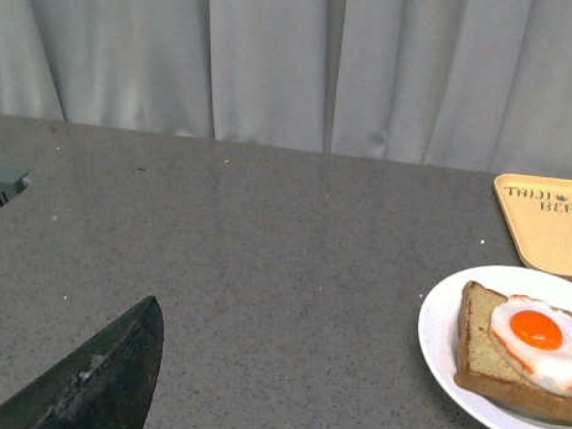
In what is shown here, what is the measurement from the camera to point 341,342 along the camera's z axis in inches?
17.20

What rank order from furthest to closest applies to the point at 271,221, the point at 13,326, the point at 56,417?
1. the point at 271,221
2. the point at 13,326
3. the point at 56,417

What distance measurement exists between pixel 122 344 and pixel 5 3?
0.806m

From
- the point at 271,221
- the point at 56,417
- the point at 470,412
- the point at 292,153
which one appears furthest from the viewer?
the point at 292,153

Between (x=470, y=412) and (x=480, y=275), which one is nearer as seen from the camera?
(x=470, y=412)

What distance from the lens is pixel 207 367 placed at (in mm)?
410

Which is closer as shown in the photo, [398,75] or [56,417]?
[56,417]

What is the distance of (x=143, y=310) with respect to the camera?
0.091 meters

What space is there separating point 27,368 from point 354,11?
527mm

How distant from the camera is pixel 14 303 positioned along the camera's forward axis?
1.555ft

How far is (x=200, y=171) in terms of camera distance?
705mm

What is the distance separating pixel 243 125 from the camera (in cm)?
75.7

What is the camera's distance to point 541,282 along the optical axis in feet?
1.555

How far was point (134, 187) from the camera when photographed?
66.1cm

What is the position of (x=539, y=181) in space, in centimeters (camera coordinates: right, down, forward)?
(36.8, -4.8, 69.6)

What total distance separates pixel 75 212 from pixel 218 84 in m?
0.270

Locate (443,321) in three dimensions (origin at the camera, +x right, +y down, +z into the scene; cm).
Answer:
(14.0, 9.5, 42.9)

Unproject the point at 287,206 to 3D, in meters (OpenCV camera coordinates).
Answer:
(0.002, -0.010, 0.632)

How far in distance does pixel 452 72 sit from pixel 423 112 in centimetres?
6.9

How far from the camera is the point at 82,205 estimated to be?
2.044 ft

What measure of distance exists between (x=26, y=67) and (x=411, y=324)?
68.9 cm

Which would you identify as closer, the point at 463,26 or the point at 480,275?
the point at 480,275

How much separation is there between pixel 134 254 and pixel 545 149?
56.5 centimetres
